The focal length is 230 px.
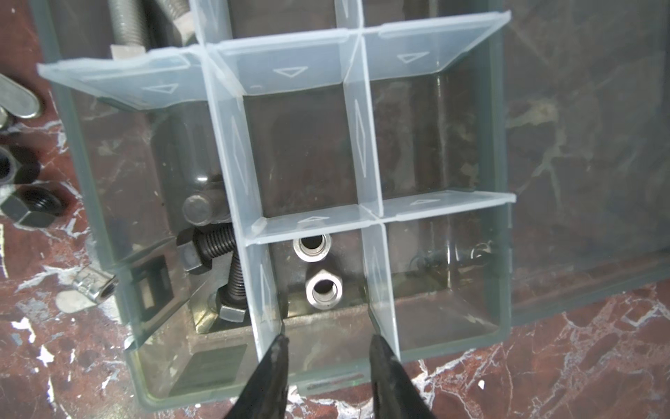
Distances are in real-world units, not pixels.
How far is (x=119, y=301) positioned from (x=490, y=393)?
0.873 ft

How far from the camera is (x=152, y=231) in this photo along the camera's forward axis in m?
0.137

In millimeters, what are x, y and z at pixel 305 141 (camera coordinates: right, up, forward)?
(-15, 42, 153)

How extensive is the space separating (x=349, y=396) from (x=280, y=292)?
97 mm

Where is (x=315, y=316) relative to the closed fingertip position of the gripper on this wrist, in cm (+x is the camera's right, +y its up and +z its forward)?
(-1.0, -2.0, 7.3)

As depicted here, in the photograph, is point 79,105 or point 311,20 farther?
point 311,20

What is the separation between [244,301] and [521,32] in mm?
241

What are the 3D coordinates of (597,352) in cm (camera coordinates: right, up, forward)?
(22.6, -11.2, 19.8)

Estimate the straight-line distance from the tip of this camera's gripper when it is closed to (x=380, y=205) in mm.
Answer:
58

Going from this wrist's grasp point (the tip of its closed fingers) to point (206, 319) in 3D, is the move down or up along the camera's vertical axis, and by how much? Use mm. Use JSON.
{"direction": "down", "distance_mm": 20}

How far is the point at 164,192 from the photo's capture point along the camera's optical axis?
5.89 inches

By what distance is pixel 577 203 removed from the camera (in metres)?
0.177

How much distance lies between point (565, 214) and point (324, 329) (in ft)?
0.643

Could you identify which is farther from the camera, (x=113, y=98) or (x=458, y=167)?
(x=458, y=167)

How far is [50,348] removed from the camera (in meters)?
0.159

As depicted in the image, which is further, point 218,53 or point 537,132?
point 537,132

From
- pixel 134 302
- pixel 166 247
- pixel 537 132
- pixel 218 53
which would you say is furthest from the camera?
pixel 537 132

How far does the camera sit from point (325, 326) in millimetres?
159

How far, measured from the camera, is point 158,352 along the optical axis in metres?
0.127

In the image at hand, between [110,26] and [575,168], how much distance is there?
0.319m

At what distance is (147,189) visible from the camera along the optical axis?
0.457ft

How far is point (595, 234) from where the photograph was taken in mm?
182

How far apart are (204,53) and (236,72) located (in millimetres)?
21

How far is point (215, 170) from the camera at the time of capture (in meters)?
0.151

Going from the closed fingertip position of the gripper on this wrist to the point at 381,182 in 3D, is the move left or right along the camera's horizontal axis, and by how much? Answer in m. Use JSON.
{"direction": "right", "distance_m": 0.035}

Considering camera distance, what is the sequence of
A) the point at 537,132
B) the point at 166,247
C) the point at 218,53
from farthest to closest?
1. the point at 537,132
2. the point at 166,247
3. the point at 218,53

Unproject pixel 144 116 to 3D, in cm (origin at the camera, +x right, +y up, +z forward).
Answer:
(-11.1, 5.3, 14.3)
